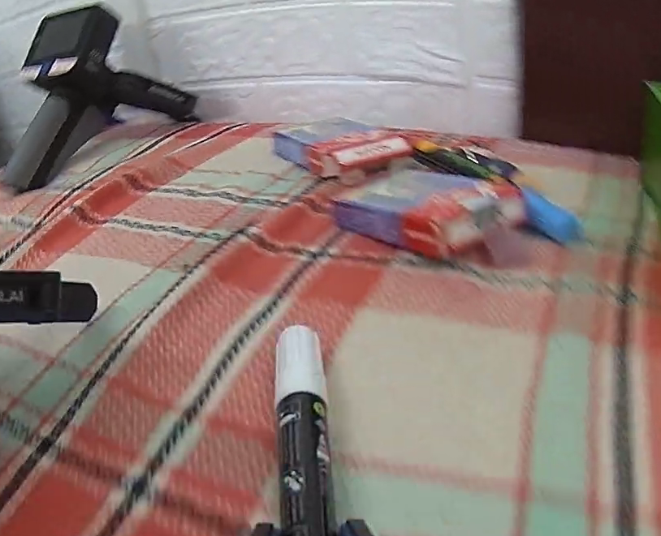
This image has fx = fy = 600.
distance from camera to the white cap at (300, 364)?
Around 7.9 inches.
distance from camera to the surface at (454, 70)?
Around 19.0 inches.
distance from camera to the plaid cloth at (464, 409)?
Around 7.8 inches.
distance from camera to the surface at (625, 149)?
Around 16.8 inches.
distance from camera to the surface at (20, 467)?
Around 7.6 inches.
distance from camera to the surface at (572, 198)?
Around 13.6 inches.
